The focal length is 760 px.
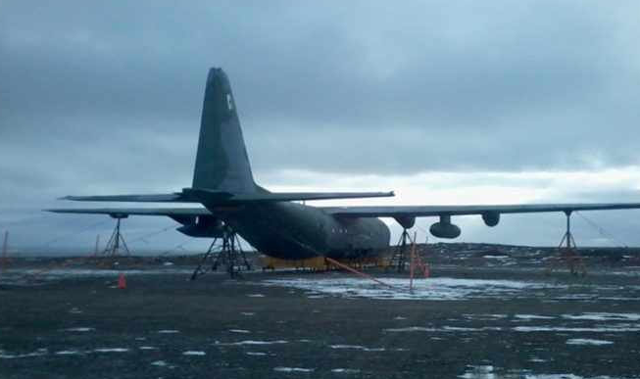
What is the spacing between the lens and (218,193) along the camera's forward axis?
26.8 meters

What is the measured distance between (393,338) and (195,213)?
76.5 feet

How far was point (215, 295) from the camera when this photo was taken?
21.5 m

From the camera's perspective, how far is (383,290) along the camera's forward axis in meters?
24.2

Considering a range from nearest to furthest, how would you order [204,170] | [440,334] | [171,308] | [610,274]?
[440,334]
[171,308]
[204,170]
[610,274]

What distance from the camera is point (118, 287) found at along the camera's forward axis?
2433 centimetres

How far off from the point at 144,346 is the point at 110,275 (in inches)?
903

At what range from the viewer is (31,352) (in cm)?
1070

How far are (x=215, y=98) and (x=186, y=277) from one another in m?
7.82

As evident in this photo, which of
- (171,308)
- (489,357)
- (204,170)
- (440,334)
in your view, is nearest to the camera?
(489,357)

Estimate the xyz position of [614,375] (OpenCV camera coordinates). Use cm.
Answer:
(349, 221, 897)

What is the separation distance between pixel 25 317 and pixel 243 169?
50.8 feet

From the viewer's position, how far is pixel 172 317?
15264 mm

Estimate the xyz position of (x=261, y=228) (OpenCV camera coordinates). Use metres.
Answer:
(-2.38, 1.59, 30.93)

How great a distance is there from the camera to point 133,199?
1045 inches

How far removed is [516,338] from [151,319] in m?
6.96

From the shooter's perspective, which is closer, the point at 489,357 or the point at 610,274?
the point at 489,357

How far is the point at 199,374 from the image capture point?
910cm

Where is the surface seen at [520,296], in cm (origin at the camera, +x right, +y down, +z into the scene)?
(567, 302, 2140)

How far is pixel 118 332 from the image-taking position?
1289 centimetres

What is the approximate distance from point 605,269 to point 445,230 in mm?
14882

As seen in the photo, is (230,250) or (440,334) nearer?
(440,334)

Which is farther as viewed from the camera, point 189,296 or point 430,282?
point 430,282
